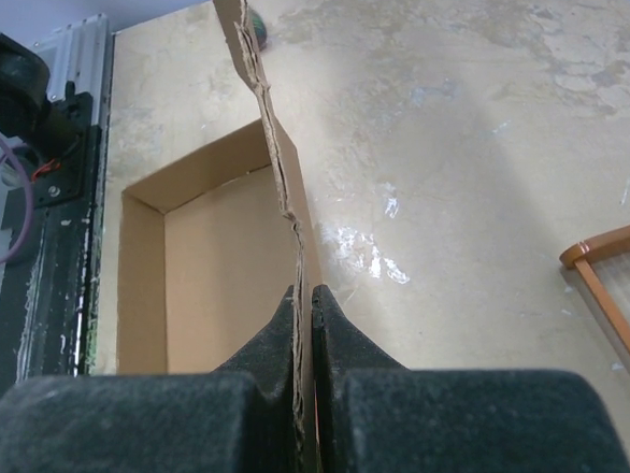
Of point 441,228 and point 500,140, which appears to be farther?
point 500,140

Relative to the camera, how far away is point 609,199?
0.405 meters

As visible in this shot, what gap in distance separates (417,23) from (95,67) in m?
0.507

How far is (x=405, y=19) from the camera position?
23.07 inches

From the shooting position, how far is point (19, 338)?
462mm

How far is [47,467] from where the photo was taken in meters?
0.029

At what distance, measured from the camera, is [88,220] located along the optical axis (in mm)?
531

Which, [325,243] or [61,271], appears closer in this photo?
[325,243]

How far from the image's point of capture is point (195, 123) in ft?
1.894

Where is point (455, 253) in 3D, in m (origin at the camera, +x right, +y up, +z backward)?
(0.137, -0.016, -0.413)

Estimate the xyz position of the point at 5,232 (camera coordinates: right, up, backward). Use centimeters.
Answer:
(-40.4, 0.5, -54.4)

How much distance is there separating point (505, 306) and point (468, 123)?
0.219m

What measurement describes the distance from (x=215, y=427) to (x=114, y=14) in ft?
2.928

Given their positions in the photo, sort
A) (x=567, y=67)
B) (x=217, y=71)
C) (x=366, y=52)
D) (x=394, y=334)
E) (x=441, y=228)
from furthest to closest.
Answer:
(x=217, y=71)
(x=366, y=52)
(x=567, y=67)
(x=441, y=228)
(x=394, y=334)

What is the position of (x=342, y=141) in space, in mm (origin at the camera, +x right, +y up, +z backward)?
(33, 114, -508)

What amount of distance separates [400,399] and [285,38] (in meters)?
0.665

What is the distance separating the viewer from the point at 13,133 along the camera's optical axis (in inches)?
20.45

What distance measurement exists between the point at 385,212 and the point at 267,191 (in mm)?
128

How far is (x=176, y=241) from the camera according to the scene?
464 mm

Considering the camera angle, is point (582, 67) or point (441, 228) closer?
point (441, 228)

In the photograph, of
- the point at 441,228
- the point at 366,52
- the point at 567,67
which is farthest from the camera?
the point at 366,52

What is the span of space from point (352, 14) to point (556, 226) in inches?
16.41

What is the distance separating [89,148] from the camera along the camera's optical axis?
587 mm
